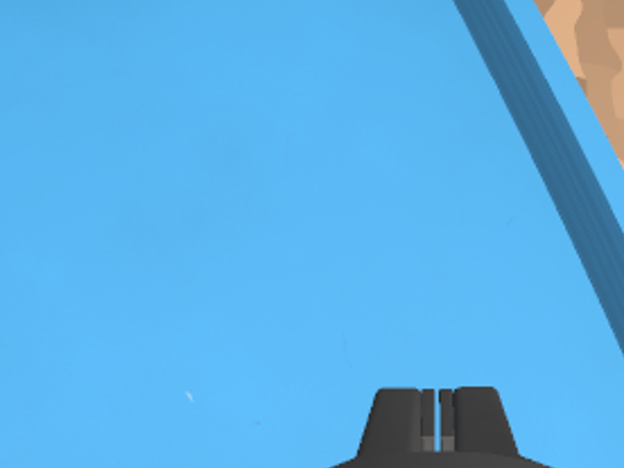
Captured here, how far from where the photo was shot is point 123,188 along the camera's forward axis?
15.9cm

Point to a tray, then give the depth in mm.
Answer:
(150, 283), 153 mm

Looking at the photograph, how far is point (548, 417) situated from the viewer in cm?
15.0

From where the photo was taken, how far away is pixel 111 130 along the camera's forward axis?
164 millimetres

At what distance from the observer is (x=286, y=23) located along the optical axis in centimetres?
17.8

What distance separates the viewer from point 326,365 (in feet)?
0.493

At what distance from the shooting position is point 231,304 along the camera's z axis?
0.153 metres
